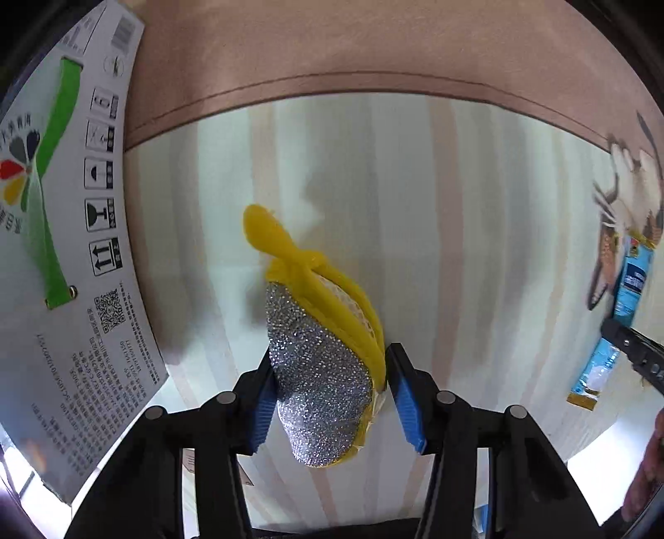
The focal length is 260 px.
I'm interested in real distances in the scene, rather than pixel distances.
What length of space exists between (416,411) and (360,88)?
0.14 m

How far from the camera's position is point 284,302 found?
9.2cm

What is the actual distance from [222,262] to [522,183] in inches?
6.64

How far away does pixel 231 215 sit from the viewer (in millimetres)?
113

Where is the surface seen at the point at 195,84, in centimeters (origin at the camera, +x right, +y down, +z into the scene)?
(-7.4, -10.6, 9.0)

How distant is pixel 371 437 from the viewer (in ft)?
0.52

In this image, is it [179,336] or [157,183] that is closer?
[157,183]

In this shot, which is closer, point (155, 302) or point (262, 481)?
point (155, 302)

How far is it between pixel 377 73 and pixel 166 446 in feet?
0.56

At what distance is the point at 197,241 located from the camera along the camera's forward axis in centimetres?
11.7

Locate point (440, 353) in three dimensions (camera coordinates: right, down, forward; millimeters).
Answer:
(63, 42, 136)

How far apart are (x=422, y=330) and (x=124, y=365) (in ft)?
0.56

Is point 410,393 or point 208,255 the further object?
point 208,255

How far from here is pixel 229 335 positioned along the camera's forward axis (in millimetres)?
133

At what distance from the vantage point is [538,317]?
130 millimetres

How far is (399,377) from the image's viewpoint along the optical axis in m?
0.10

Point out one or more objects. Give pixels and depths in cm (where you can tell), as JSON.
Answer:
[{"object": "scrubbing sponge", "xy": [320, 373], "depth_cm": 9.5}, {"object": "white cardboard box", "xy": [70, 257]}, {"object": "striped cloth", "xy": [456, 207], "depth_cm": 11.1}]

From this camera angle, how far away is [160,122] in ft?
0.31
